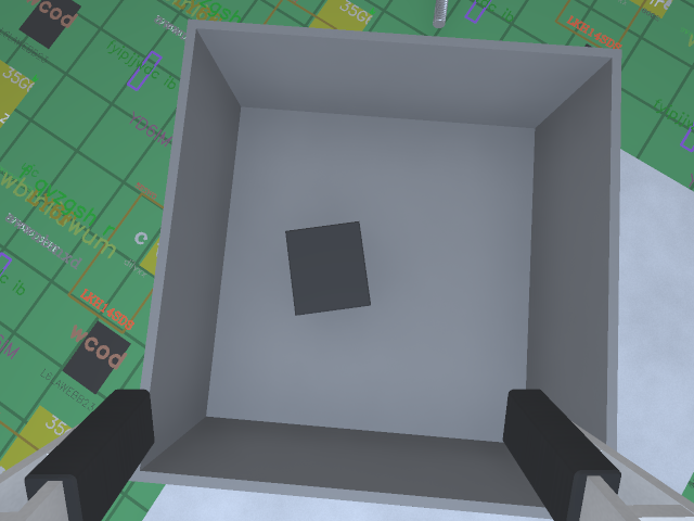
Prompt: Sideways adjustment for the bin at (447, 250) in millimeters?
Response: right by 69 millimetres

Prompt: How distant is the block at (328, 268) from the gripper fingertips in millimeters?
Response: 97 millimetres

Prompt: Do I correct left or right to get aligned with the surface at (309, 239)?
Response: left

